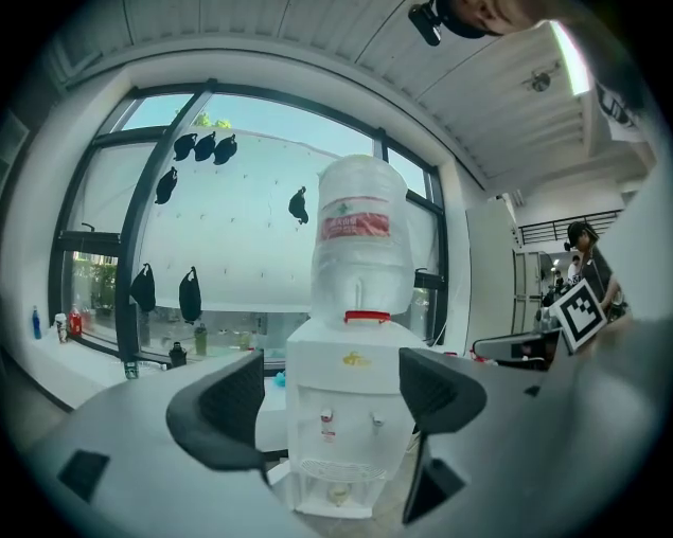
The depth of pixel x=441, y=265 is 1602 millimeters.
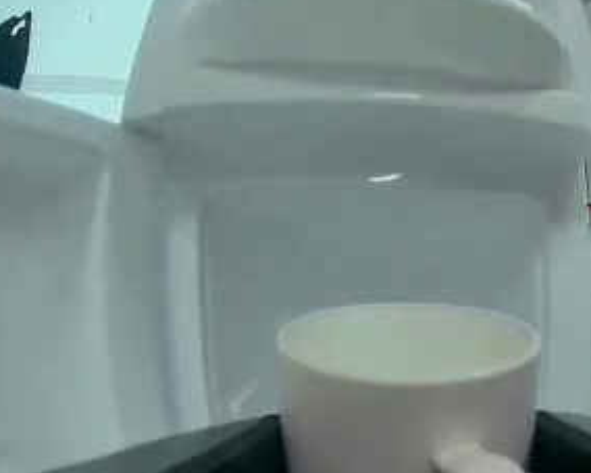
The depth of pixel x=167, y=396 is 184 millimeters.
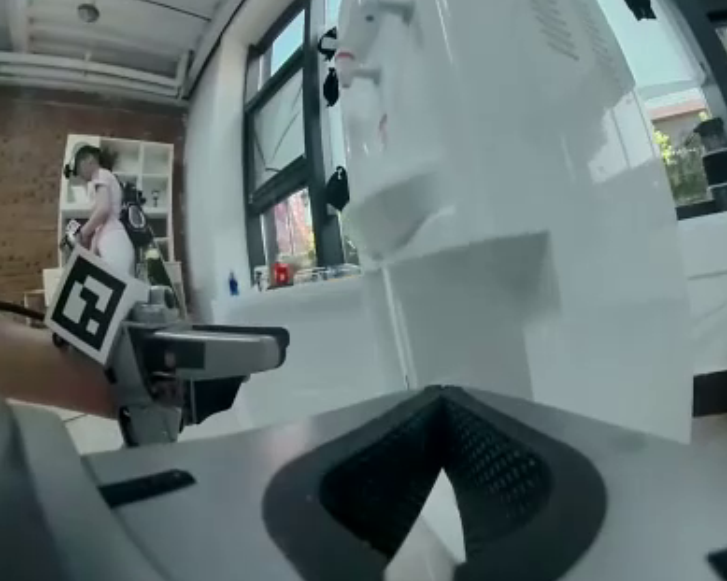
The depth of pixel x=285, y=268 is 2032 millimeters.
